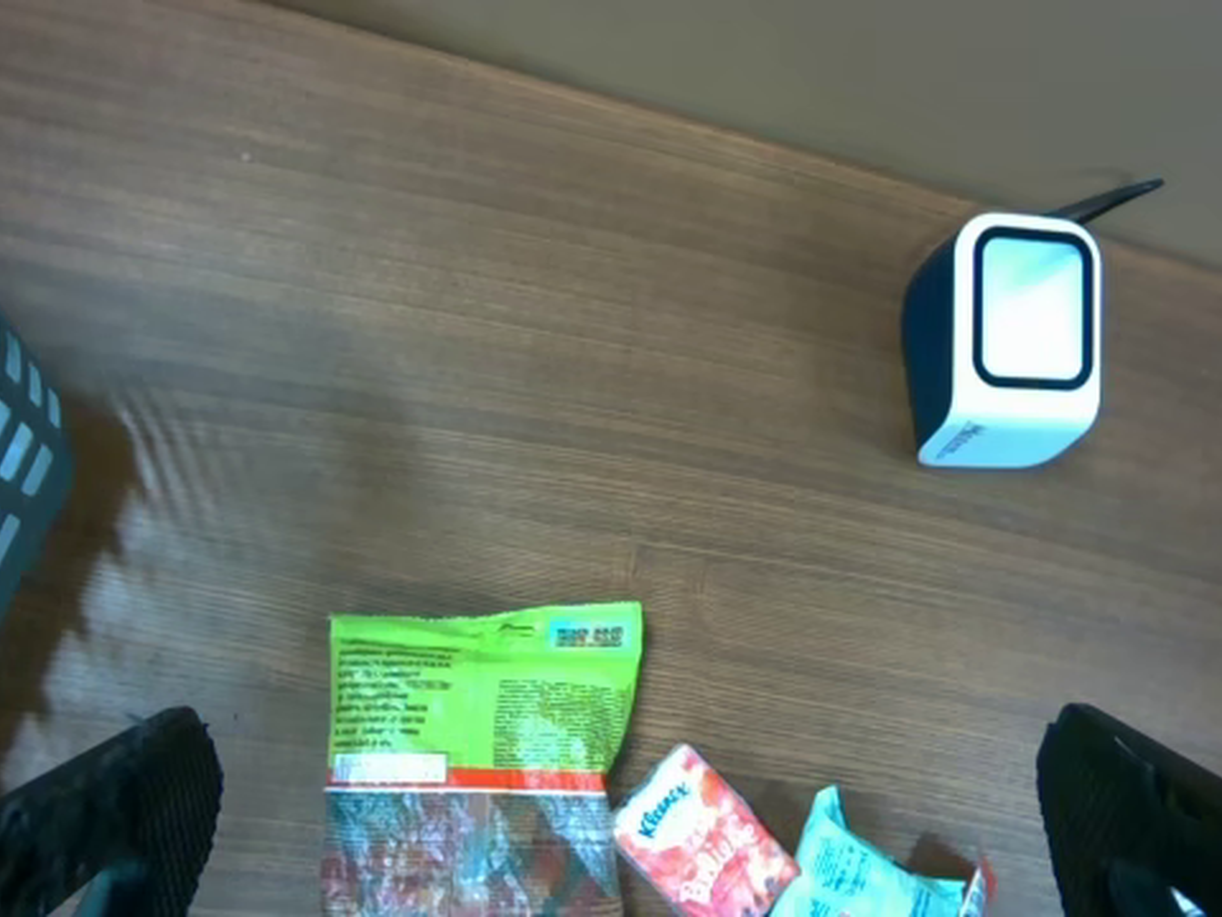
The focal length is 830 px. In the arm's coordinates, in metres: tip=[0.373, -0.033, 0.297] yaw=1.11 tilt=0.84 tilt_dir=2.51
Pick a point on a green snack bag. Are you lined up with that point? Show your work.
Green snack bag: pixel (482, 701)
Spot straight below the gripper: (506, 772)
Offset right in the image ≈ -0.012 m
Offset up in the image ≈ 0.030 m
Image right, in the arm's axes = (cos(yaw), sin(yaw)) = (cos(1.11), sin(1.11)) = (0.445, 0.896)
Image up, in the arm's axes = (-sin(yaw), cos(yaw)) = (-0.896, 0.445)
Move = offset right × image right + offset up × image up = -0.012 × (0.445, 0.896) + 0.030 × (-0.896, 0.445) = (-0.032, 0.003) m
New position = tip + move = (0.373, -0.033) + (-0.032, 0.003) = (0.341, -0.030) m
Length of the move = √((-0.032)² + 0.003²) = 0.032 m
Lined up (within 0.02 m)? 0.032 ≥ 0.02, so no
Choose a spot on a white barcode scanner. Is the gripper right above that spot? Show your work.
White barcode scanner: pixel (1001, 304)
Spot straight below the gripper: (506, 772)
Offset right in the image ≈ 0.239 m
Offset up in the image ≈ 0.229 m
Image right, in the arm's axes = (cos(yaw), sin(yaw)) = (cos(1.11), sin(1.11)) = (0.445, 0.896)
Image up, in the arm's axes = (-sin(yaw), cos(yaw)) = (-0.896, 0.445)
Move = offset right × image right + offset up × image up = 0.239 × (0.445, 0.896) + 0.229 × (-0.896, 0.445) = (-0.099, 0.316) m
New position = tip + move = (0.373, -0.033) + (-0.099, 0.316) = (0.274, 0.283) m
Length of the move = √((-0.099)² + 0.316²) = 0.331 m
Lined up (within 0.02 m)? 0.331 ≥ 0.02, so no
